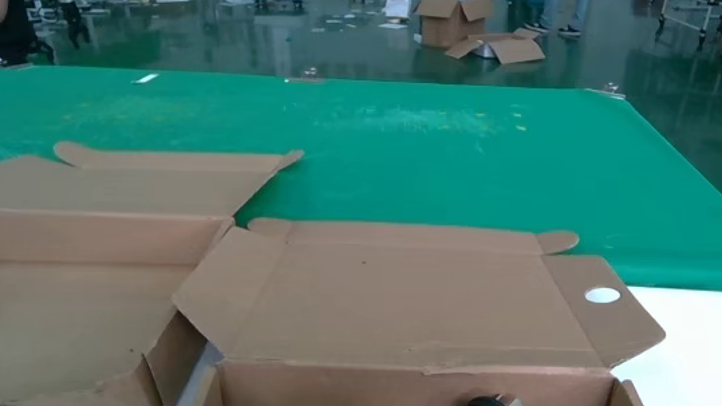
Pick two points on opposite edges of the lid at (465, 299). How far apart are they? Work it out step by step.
Physical span: about 31.6 cm
Endpoints: (181, 287), (640, 307)
Apparent span = sqrt((640 - 181)^2 + (307 - 287)^2) = 459 px
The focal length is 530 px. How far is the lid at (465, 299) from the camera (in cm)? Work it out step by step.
Distance = focal length * physical span / apparent span = 530 * 31.6 / 459 = 36.5 cm
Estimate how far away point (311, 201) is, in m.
0.57
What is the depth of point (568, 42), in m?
4.38
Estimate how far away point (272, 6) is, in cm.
578.3
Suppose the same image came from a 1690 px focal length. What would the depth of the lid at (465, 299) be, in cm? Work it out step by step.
Distance = focal length * physical span / apparent span = 1690 * 31.6 / 459 = 116.3 cm
